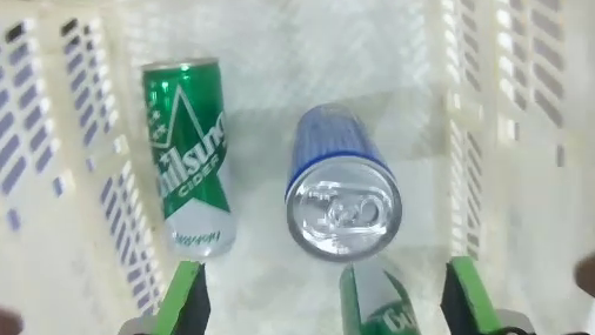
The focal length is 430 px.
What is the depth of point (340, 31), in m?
0.28
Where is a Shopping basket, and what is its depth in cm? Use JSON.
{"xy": [45, 100], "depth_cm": 19.7}
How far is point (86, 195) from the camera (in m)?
0.23
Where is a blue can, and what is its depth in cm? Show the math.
Position in the image: (341, 180)
Edges: (288, 183), (395, 183)
Size in the image = 395 − 288 = 107 px
Actual size ≈ 4.6 cm
Depth = focal length × actual size / size in the image = 430 × 4.6 / 107 = 18.5 cm
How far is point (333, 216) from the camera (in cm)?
18.4
